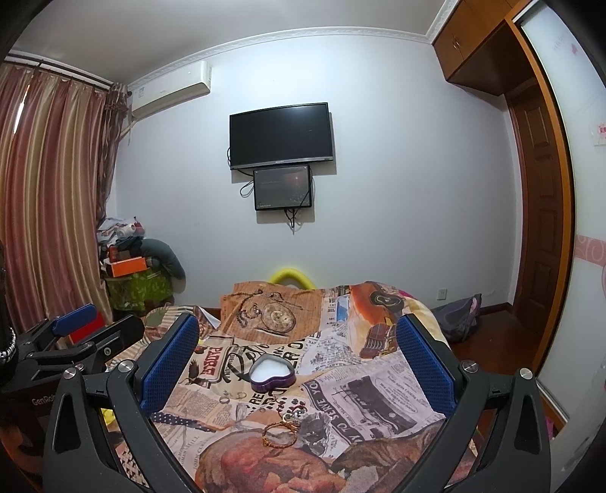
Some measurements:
Of the spot at (182, 190) and the spot at (446, 161), the camera is farther from the spot at (182, 190).
In camera coordinates, the spot at (390, 304) has a depth of 0.83 m.
The direct distance between the spot at (260, 253) and the spot at (201, 383) works out to 1.32 m.
The spot at (96, 215) is at a depth of 1.54 m.
The camera sees the spot at (201, 383) at a depth of 0.44 m.
Between the spot at (121, 345) and the spot at (260, 253), the lens is nearest to the spot at (121, 345).
